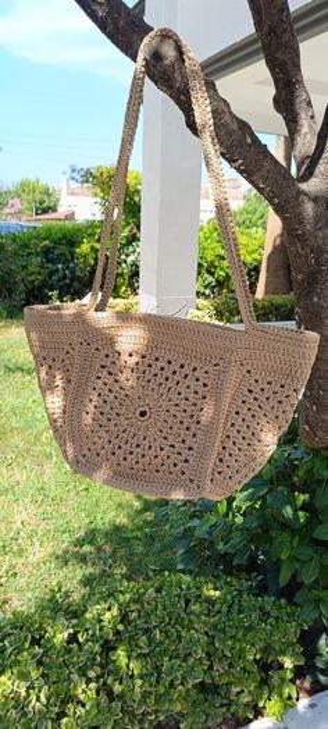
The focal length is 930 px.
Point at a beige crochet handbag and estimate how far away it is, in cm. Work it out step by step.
Pixel: (167, 363)
Endpoints: (154, 34), (171, 497)
Span in pixels = sqrt((171 - 154)**2 + (497 - 34)**2) = 463 px
Physical span ~ 61.5 cm
Depth = focal length * physical span / span in pixels = 930 * 61.5 / 463 = 123.5 cm
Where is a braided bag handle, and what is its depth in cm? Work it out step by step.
Pixel: (211, 173)
Endpoints: (164, 28), (245, 326)
Span in pixels = sqrt((245 - 164)**2 + (326 - 28)**2) = 309 px
Physical span ~ 39.7 cm
Depth = focal length * physical span / span in pixels = 930 * 39.7 / 309 = 119.5 cm
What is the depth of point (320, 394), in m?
1.306
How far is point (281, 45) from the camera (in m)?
1.266
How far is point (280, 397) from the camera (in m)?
1.204
